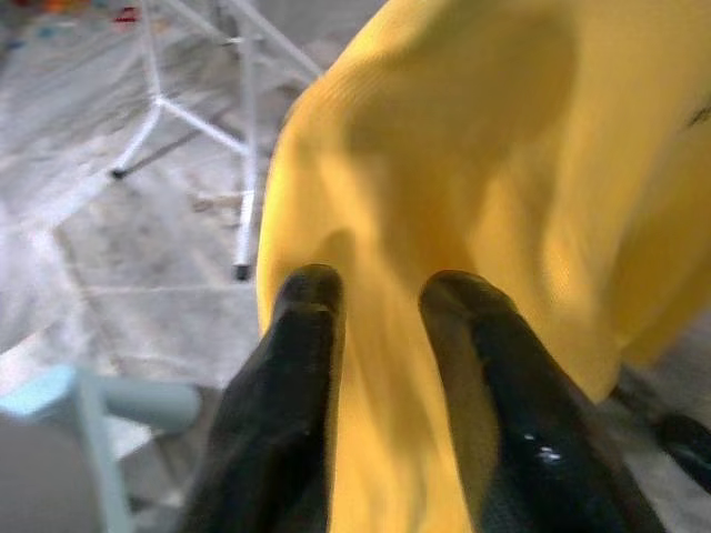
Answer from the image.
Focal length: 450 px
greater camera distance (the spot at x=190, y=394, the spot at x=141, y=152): The spot at x=141, y=152
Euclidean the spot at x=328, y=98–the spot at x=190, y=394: 77.3 cm
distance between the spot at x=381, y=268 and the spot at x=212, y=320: 79.5 cm
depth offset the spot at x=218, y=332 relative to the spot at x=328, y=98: 73.6 cm
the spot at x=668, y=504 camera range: 61.5 cm
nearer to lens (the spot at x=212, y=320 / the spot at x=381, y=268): The spot at x=381, y=268
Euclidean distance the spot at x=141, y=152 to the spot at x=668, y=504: 123.1 cm
